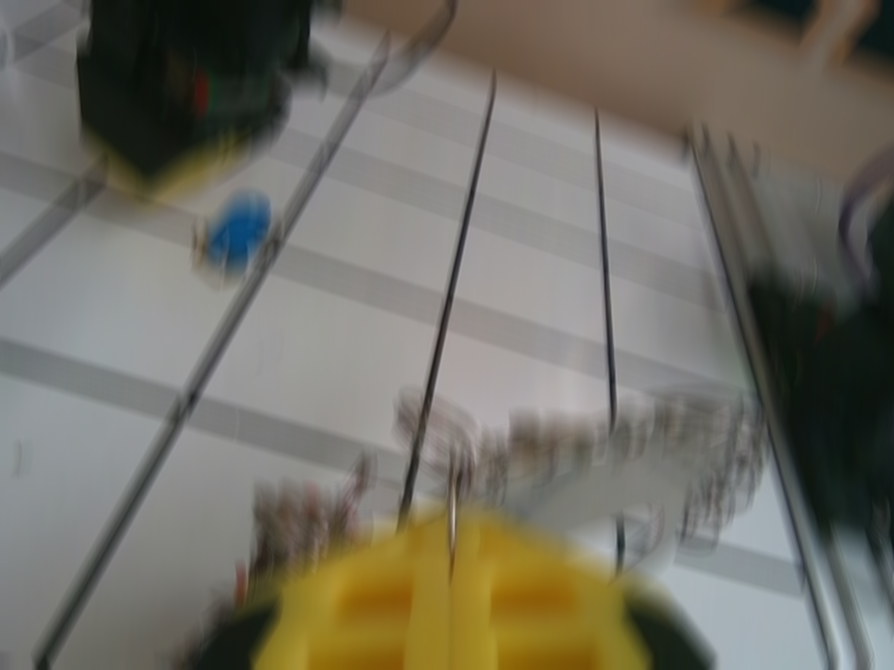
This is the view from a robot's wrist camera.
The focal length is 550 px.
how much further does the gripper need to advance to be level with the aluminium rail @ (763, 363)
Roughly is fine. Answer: About 25 cm.
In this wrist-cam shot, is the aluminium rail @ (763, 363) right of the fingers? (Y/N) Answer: Y.
